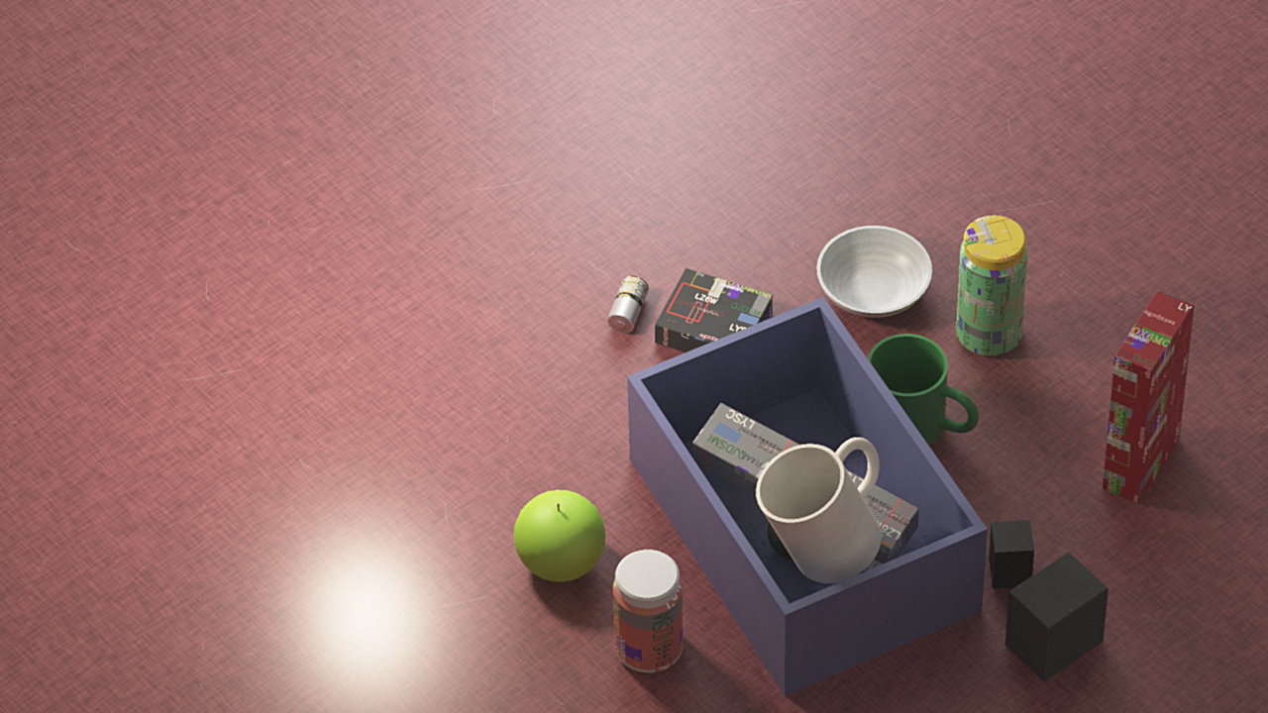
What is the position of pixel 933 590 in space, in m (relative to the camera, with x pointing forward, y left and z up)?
(4.272, -0.263, -0.206)

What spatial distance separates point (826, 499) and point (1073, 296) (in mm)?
416

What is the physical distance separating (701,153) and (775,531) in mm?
497

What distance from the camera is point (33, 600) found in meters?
4.36

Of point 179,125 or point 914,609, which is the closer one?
point 914,609

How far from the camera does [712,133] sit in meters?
4.71

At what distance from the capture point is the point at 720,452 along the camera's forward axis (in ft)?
14.21

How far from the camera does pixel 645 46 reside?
4780 mm

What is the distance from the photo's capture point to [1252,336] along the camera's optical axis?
453.1cm

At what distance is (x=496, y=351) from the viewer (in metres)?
4.54

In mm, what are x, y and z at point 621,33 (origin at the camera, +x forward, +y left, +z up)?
(4792, 12, 319)

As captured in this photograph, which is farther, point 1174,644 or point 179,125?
point 179,125

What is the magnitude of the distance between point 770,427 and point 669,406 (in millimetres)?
114

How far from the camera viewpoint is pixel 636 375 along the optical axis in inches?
171.60

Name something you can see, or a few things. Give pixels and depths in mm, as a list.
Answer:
- mug [822, 509]: 4172 mm
- battery [628, 304]: 4536 mm

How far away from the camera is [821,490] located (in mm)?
4271

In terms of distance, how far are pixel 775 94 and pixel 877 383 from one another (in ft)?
1.59
